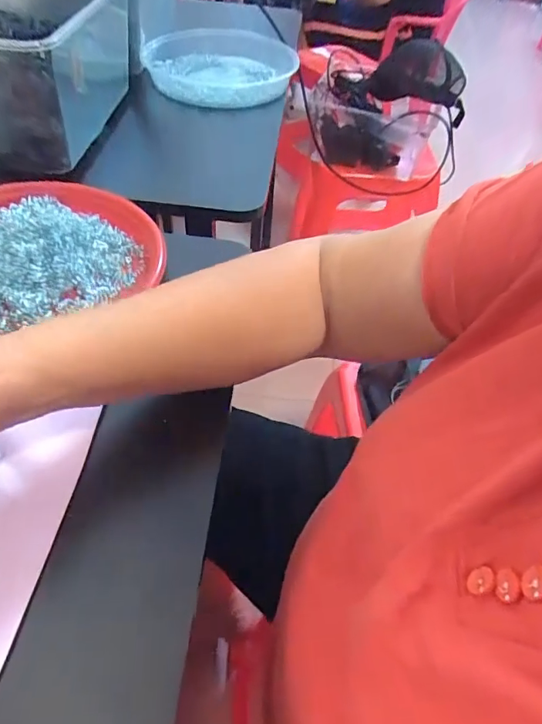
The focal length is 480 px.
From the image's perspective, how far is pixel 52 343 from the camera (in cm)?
25.9

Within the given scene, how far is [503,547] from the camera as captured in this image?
0.637ft

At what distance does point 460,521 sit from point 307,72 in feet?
5.733

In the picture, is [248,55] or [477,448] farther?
[248,55]

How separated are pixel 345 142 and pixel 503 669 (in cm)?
116.1

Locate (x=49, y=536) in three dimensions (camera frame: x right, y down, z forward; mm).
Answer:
(-134, 105, 292)

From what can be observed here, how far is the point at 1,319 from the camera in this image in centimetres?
38.3

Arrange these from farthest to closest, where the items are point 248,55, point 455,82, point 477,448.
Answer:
point 455,82, point 248,55, point 477,448

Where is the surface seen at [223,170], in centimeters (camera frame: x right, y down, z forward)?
(-8.8, -35.4, 88.8)

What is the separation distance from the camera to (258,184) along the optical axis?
0.986 meters

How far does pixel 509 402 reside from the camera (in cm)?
21.7

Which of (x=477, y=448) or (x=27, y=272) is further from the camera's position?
(x=27, y=272)

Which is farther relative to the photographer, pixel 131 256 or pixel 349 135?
pixel 349 135

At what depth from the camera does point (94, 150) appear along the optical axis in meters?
0.726

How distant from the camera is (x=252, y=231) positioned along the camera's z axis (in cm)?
56.1

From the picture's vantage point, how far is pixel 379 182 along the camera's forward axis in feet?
3.761

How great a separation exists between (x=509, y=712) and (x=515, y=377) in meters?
0.127

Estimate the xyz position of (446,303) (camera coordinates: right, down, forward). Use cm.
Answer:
(9.8, -3.3, 27.0)

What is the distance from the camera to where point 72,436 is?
0.327 metres

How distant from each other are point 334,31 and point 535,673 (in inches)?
92.01

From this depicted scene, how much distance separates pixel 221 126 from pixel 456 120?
650 mm

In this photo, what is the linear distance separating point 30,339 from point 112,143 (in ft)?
1.897

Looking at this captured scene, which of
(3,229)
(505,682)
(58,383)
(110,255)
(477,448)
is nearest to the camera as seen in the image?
(505,682)
